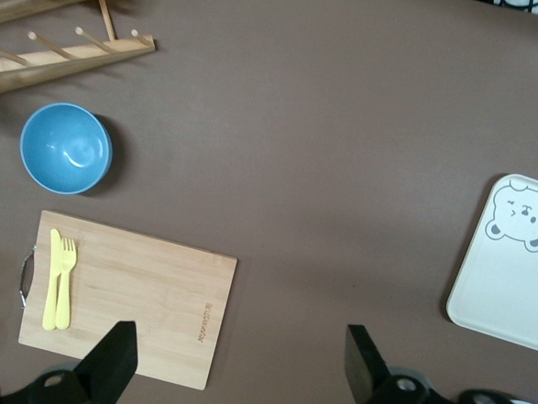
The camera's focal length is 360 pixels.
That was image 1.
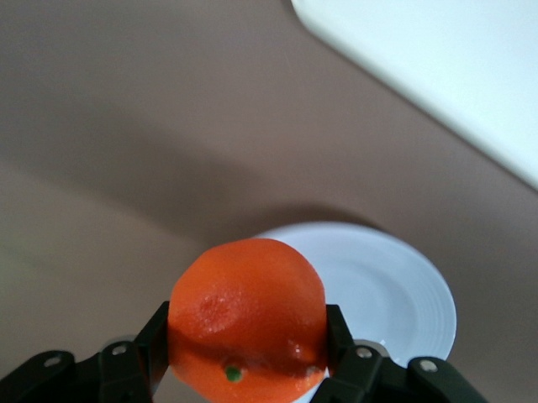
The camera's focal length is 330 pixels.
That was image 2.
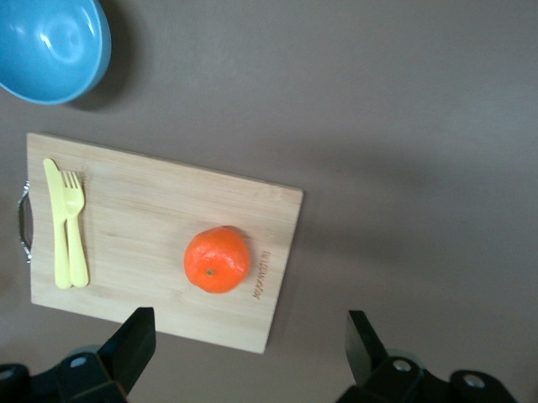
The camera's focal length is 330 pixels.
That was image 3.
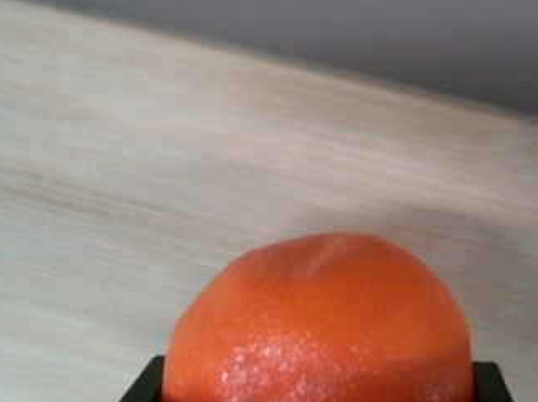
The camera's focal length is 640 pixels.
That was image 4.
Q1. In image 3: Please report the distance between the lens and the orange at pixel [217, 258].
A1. 13.8 inches, roughly.

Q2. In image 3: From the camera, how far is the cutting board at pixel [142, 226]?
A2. I'd estimate 15.7 inches.

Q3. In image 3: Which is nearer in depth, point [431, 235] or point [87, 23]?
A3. Pretty sure it's point [87, 23].

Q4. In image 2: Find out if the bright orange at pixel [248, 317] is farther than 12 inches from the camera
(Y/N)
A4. N.

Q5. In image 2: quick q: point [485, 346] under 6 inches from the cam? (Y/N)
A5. N.

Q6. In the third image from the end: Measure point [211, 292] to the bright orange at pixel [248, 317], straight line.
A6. About 0.7 inches.

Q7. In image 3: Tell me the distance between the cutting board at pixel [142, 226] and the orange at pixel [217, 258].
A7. It's about 4.6 inches.

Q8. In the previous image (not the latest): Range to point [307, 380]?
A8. That's 18.4 inches.

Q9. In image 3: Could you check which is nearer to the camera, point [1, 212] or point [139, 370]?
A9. Point [139, 370] is in front.

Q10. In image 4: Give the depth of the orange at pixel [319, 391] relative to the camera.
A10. It's about 4.8 inches away.

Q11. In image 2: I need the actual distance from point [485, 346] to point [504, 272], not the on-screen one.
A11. It comes to 3.2 inches.

